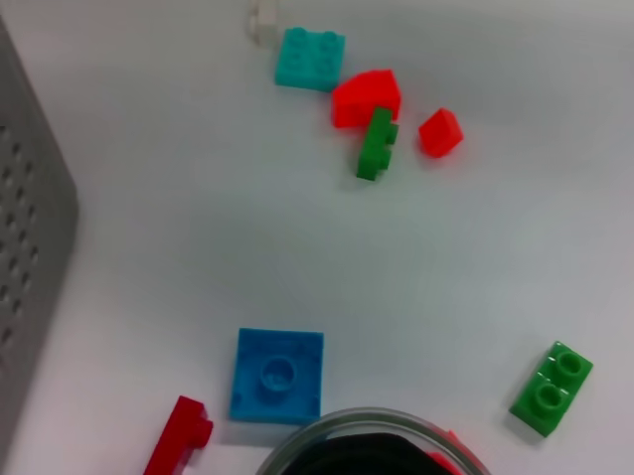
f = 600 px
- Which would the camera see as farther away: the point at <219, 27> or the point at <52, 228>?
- the point at <219, 27>
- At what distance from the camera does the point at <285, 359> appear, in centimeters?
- 21.7 cm
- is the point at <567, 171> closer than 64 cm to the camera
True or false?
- true
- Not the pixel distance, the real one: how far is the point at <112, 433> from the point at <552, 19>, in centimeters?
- 29.8 cm
